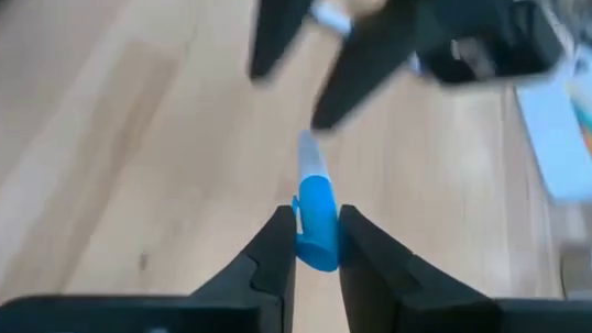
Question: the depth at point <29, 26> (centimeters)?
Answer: About 18.9 centimeters

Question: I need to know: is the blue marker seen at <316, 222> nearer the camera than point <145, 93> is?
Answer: Yes

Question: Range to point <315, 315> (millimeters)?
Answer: About 235 millimeters

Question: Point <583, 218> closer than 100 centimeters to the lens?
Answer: Yes

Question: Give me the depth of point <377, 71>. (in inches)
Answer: About 4.9 inches

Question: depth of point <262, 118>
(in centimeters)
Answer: About 25.8 centimeters

